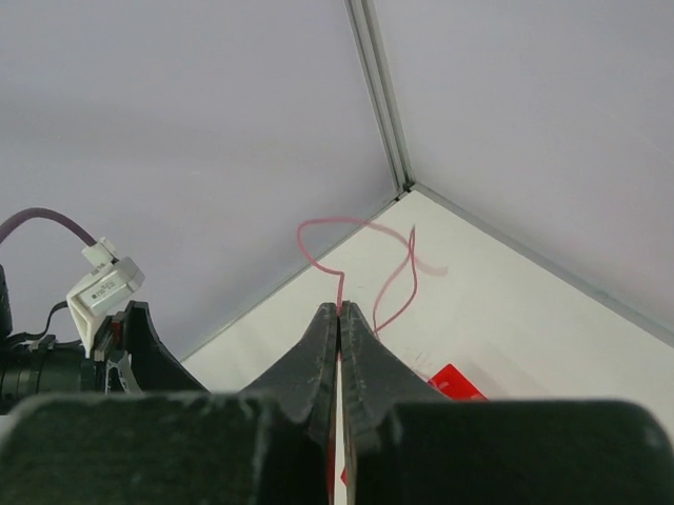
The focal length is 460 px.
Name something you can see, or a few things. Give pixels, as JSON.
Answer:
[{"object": "red cable", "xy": [339, 220]}]

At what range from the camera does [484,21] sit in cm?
49.9

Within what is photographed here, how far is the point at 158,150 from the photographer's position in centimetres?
61.5

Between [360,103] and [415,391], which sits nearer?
[415,391]

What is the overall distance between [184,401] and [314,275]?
0.752m

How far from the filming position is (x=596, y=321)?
1.915 ft

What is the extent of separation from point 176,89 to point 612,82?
0.500 meters

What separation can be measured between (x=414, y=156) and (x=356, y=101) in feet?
0.479

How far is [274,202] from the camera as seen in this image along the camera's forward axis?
76.2cm

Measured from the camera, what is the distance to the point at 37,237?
1.912ft

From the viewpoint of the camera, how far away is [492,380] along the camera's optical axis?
0.574 m

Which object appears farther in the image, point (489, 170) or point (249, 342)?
point (249, 342)

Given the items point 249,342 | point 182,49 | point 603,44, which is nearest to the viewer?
point 603,44

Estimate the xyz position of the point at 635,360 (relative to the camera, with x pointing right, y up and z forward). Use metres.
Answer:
(0.361, -0.130, 0.537)

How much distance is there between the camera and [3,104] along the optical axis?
50.0 centimetres

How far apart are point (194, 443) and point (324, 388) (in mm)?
49

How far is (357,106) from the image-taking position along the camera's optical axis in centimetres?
76.9

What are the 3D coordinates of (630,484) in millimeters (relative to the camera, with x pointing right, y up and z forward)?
(19, -15, 29)
